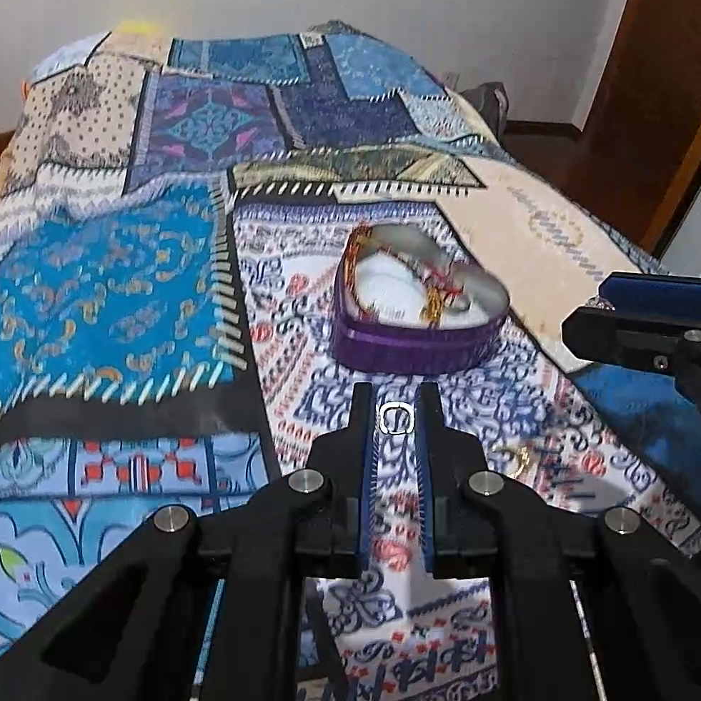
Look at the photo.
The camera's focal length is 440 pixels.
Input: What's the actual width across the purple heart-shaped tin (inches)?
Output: Around 3.8 inches.
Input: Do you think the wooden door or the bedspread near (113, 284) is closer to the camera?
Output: The bedspread.
